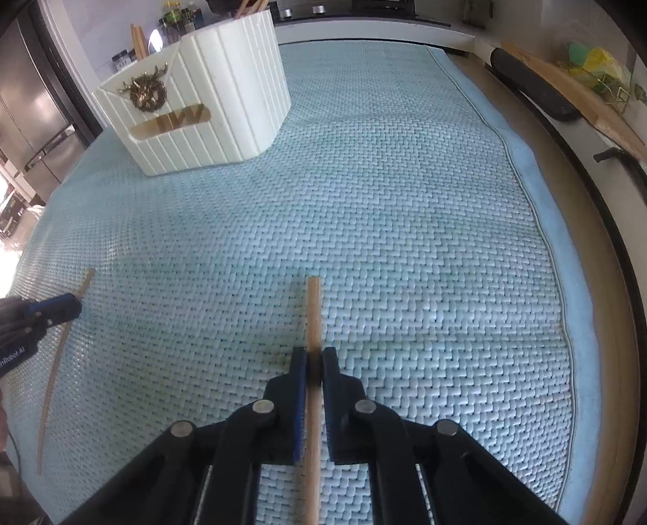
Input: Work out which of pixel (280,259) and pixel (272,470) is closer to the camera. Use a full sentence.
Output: Of pixel (280,259) and pixel (272,470), the lower depth value goes to pixel (272,470).
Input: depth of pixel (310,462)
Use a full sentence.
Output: From where the picture was taken, pixel (310,462) is about 3.6 in away.
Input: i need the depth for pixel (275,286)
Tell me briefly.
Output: Pixel (275,286) has a depth from the camera of 5.9 in.
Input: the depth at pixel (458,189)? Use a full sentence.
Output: The distance between the camera and pixel (458,189) comes out to 6.9 in.
